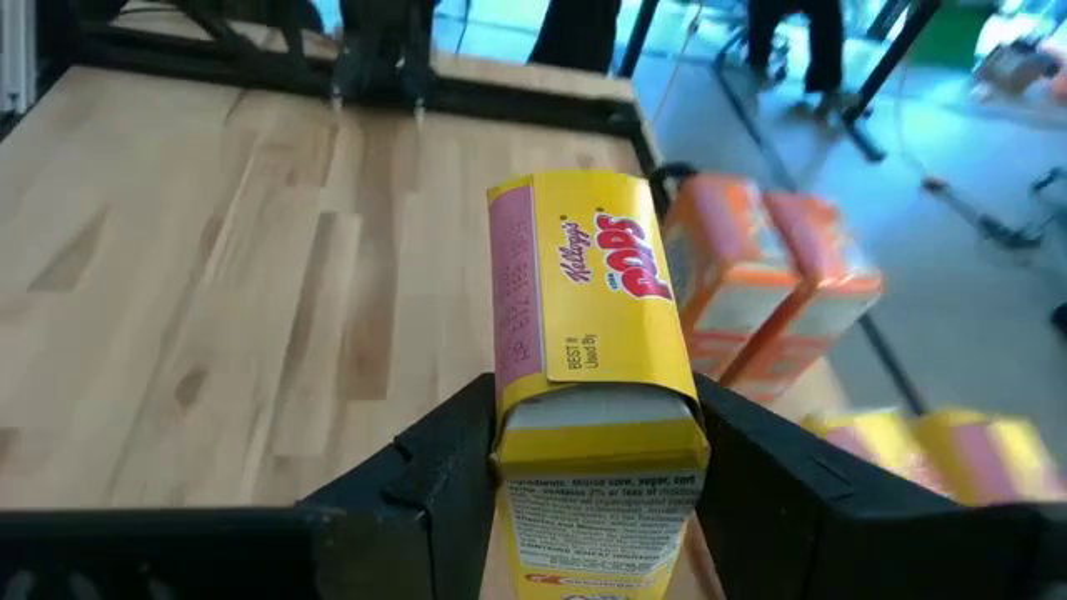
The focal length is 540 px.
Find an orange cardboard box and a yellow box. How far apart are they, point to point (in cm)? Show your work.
Orange cardboard box: at (736, 277), depth ≈ 25.0 cm
Yellow box: at (602, 444), depth ≈ 8.7 cm
Offset across the image ≈ 8.6 cm
Depth offset = 25.0 - 8.7 = 16.3 cm
Total distance = sqrt(offset across the image^2 + depth offset^2) = sqrt(8.6^2 + 16.3^2) = 18.4 cm
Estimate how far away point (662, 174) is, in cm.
73.4
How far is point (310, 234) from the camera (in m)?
0.563
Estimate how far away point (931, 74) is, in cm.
387.3
